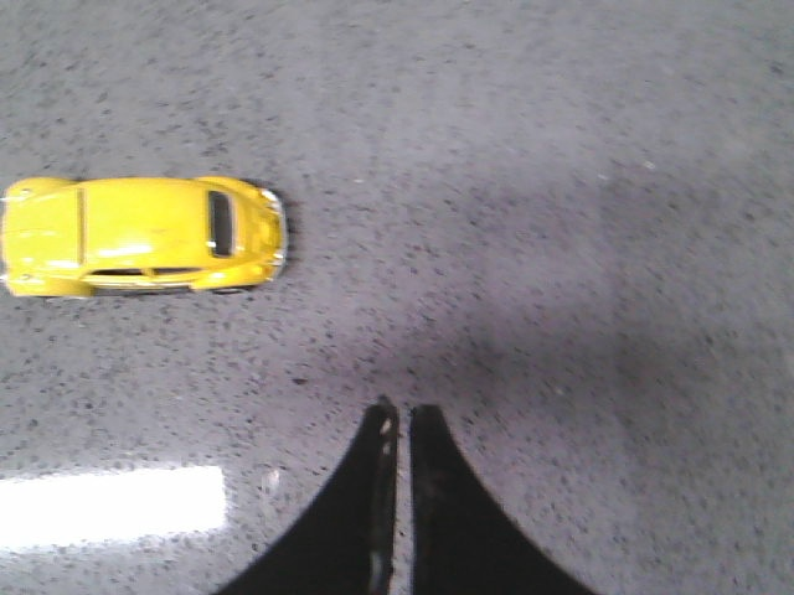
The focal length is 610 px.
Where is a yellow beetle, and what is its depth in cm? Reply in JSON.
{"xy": [125, 234], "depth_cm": 23.0}
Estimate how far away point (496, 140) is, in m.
0.30
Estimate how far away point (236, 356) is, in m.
0.27
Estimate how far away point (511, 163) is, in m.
0.30
